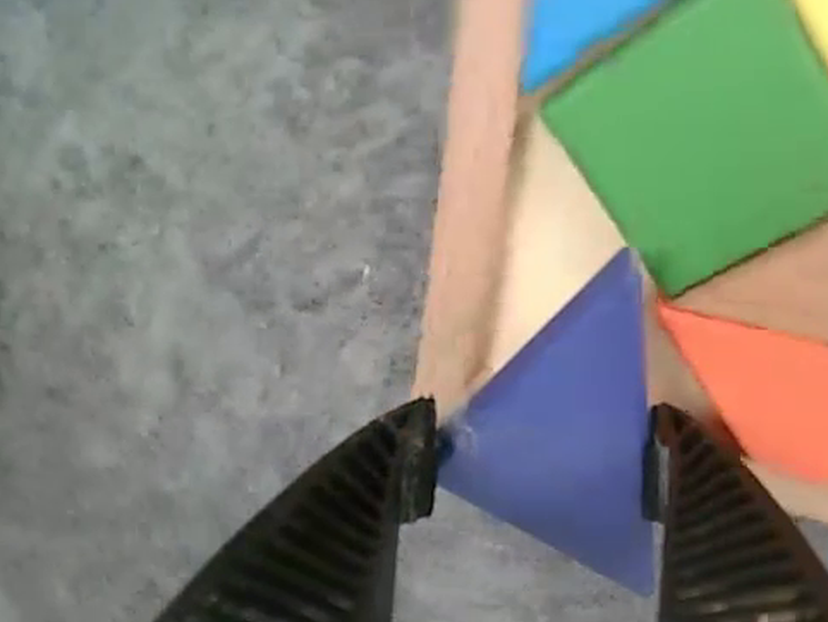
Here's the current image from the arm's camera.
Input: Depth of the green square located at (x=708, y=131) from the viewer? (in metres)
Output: 0.110
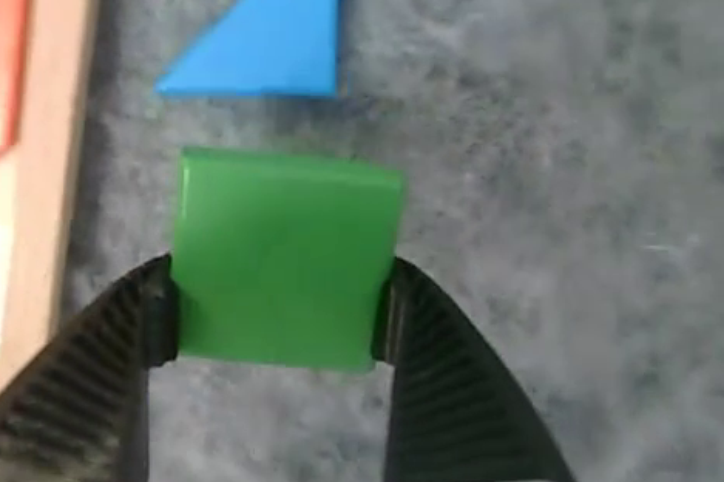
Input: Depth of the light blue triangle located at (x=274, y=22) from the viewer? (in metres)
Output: 0.128
